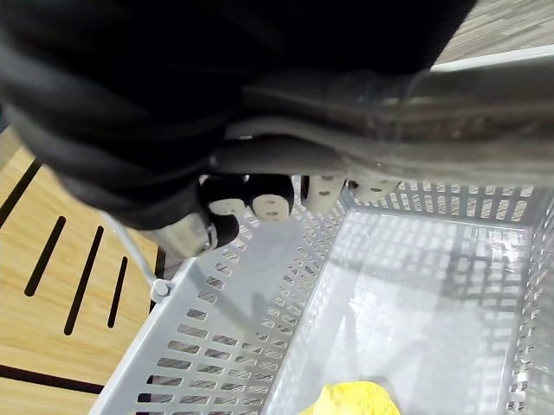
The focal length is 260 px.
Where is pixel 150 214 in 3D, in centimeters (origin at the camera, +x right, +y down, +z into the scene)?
(-3.3, -0.1, 7.3)

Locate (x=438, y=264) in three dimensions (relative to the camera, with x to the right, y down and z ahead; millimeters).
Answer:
(182, 51, 286)

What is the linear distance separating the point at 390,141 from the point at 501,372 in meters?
0.278

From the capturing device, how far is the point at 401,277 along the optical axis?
0.971ft

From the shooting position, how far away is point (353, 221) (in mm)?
357

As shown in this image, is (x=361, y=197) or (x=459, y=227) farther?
(x=459, y=227)

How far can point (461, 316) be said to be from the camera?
0.833ft

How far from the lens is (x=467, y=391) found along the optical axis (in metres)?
0.223

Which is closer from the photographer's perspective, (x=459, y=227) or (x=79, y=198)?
(x=79, y=198)

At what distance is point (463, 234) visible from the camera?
29.0 cm

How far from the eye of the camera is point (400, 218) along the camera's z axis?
333 mm

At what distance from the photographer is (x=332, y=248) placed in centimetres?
34.7

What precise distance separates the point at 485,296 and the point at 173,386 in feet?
0.939

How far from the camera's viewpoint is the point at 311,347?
0.296 metres

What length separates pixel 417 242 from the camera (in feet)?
1.008

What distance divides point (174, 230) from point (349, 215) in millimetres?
315

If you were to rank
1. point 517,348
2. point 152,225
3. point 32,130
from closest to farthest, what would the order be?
point 32,130 < point 152,225 < point 517,348

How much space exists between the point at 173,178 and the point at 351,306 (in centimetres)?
28.5

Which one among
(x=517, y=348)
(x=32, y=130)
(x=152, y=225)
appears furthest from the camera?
(x=517, y=348)

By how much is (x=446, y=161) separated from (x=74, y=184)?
0.083 metres

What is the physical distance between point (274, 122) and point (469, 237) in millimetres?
312

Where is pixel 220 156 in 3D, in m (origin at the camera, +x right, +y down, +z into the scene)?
(-0.015, -0.018, 0.076)

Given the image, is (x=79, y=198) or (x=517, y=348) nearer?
(x=79, y=198)
